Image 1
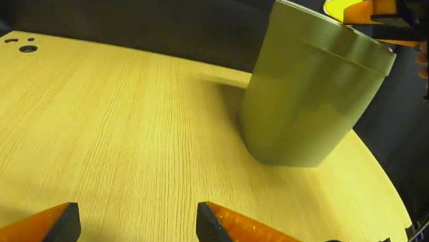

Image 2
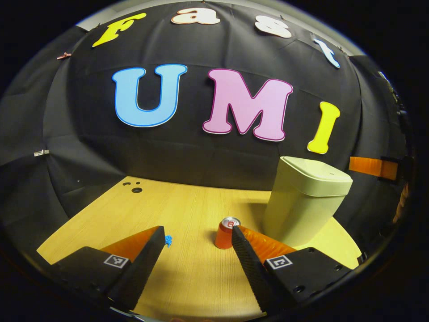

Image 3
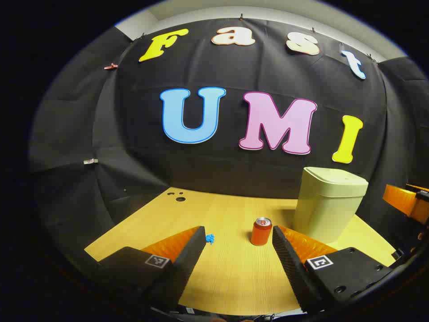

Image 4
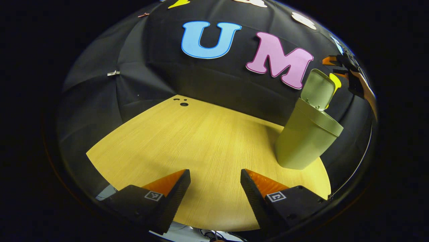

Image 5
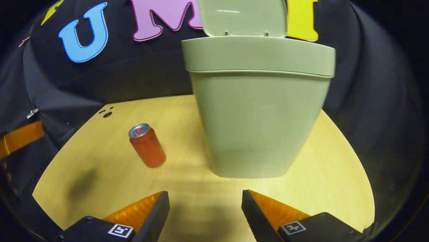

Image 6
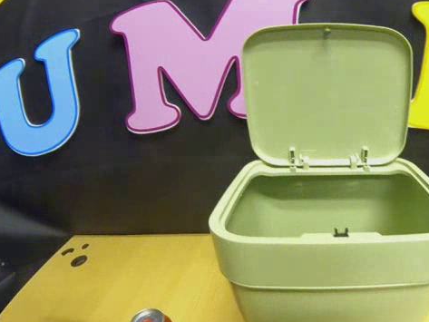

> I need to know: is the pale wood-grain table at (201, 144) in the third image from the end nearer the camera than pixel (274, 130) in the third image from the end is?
Yes
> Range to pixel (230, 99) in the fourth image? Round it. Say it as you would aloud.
Sixty-seven centimetres
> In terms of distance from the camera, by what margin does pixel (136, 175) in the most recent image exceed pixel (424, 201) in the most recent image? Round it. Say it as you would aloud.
Forty-three centimetres
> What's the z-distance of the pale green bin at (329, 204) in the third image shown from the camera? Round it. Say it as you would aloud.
Thirty centimetres
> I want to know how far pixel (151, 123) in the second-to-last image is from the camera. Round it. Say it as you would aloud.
Fifty-two centimetres
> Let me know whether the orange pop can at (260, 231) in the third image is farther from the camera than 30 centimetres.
Yes
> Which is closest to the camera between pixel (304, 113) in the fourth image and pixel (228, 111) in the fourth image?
Pixel (304, 113) in the fourth image
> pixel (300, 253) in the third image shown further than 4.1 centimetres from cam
Yes
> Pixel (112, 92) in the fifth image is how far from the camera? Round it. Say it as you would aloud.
Sixty-four centimetres
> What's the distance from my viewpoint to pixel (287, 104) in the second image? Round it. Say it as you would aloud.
Fifty-two centimetres
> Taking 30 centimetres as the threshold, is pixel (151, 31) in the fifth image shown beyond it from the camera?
Yes
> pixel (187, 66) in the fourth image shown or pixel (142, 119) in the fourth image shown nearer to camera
Pixel (142, 119) in the fourth image shown
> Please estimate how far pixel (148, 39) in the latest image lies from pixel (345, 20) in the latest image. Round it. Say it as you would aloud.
Thirty-three centimetres
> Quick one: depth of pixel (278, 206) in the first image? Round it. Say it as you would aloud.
Forty centimetres
